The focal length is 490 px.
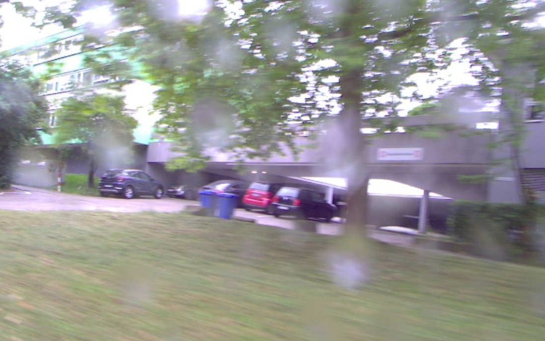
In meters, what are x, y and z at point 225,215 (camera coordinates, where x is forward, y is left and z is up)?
(17.64, 1.65, -1.58)

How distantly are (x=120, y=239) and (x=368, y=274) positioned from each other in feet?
18.0

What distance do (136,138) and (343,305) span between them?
92.7 feet

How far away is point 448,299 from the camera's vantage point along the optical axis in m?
6.95

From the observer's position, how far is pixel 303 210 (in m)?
22.3

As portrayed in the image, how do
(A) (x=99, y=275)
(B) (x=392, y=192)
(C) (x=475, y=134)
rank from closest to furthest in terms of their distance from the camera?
(A) (x=99, y=275) → (C) (x=475, y=134) → (B) (x=392, y=192)

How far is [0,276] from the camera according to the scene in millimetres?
6454

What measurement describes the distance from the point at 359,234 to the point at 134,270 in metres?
5.54

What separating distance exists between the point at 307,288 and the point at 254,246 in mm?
3424

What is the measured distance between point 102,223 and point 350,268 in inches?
299

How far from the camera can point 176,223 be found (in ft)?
45.8

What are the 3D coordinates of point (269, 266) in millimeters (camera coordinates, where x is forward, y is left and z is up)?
(8552, 58, -1636)

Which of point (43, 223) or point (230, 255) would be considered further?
point (43, 223)

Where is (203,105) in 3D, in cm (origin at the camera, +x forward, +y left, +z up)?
(1229, 166, 150)

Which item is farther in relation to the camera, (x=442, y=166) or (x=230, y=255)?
(x=442, y=166)

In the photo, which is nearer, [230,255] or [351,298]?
[351,298]

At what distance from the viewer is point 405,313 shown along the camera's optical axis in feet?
19.9

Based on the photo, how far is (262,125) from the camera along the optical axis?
1749 cm

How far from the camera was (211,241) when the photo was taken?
10.8m

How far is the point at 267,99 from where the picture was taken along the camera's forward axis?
7288 mm

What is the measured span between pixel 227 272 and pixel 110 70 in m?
3.48

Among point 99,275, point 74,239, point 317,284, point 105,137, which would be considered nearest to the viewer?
point 99,275

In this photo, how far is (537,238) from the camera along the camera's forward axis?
14.4 m
